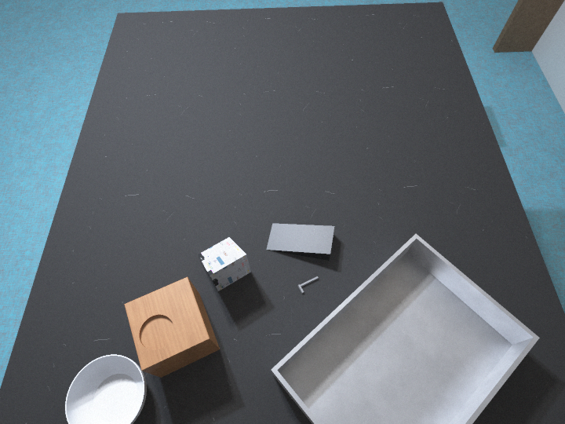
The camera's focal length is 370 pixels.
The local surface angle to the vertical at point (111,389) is 90 deg.
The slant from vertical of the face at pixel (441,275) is 0 deg.
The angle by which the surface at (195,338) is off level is 0 deg.
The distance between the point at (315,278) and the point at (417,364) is 0.184 metres.
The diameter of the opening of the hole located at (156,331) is 0.043 metres.
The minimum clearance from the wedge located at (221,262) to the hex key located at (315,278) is 0.076 metres.
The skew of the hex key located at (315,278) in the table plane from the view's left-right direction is 26 deg.
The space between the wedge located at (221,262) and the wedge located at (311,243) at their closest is 0.040 metres.
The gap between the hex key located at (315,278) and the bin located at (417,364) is 0.056 metres.
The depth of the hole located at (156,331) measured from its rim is 0.004 metres.
